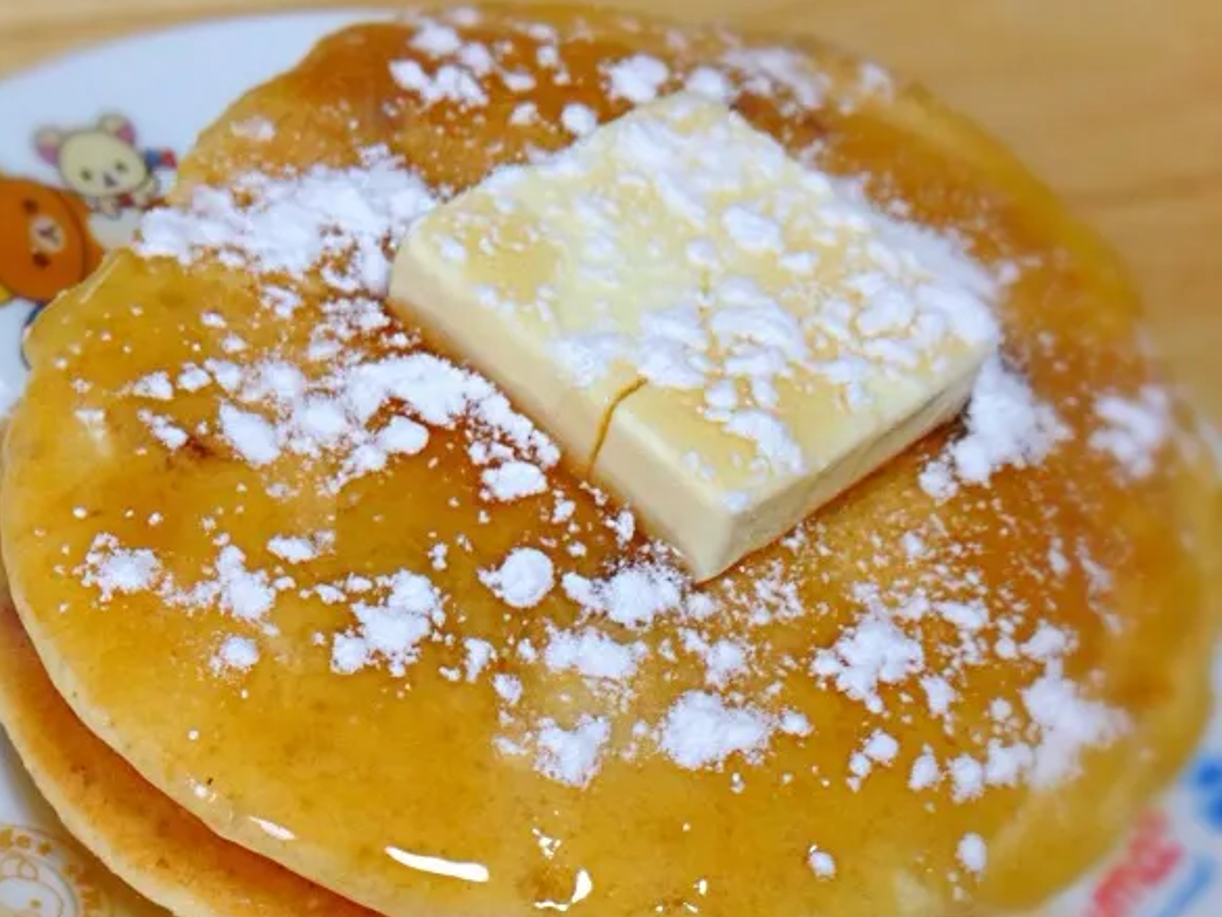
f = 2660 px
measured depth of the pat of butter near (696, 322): 27.0 cm.
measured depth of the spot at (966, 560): 27.7 cm.
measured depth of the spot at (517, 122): 29.8 cm.
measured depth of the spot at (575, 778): 25.4 cm.
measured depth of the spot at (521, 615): 26.1 cm.
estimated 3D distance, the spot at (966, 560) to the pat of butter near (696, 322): 3.8 cm.
